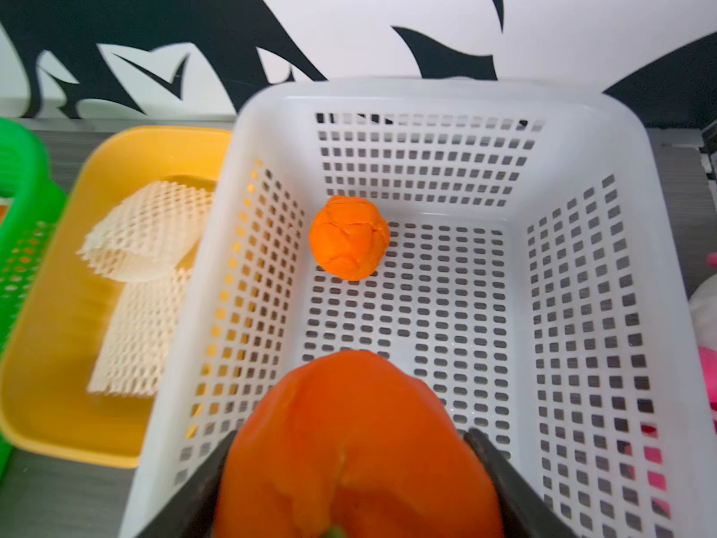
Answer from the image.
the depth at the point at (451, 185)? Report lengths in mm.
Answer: about 265 millimeters
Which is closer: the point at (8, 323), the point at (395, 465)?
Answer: the point at (395, 465)
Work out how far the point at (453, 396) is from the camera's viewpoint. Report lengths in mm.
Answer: about 241 millimeters
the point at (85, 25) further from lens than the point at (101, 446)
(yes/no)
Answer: yes
